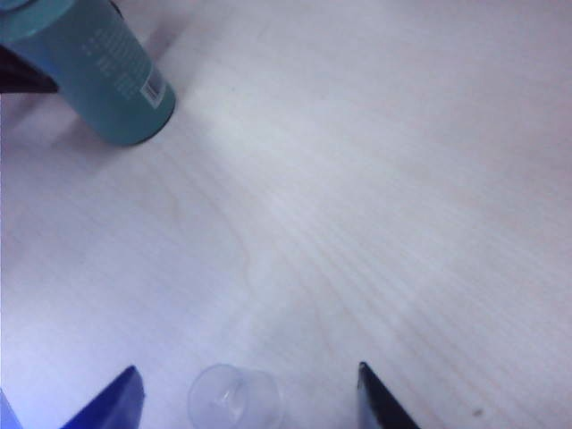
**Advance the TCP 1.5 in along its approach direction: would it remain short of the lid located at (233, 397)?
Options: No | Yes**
No

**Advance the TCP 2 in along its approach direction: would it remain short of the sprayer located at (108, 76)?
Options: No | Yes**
Yes

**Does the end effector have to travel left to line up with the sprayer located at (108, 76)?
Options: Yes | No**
Yes

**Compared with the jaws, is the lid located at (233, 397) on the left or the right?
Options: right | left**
left

